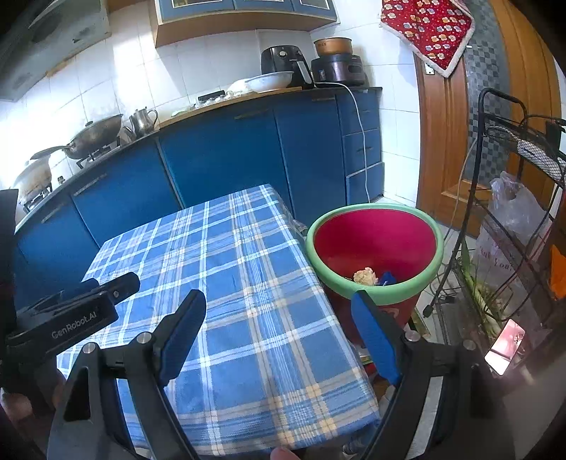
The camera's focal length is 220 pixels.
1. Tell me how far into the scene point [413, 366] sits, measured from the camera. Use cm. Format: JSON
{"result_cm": 5}
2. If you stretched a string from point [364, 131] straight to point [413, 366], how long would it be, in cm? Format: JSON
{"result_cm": 131}
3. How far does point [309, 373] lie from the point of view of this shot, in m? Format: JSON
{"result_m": 0.18}
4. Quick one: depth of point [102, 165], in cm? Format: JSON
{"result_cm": 51}
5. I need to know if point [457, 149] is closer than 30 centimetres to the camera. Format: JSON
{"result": false}
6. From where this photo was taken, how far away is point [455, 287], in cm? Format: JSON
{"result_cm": 69}
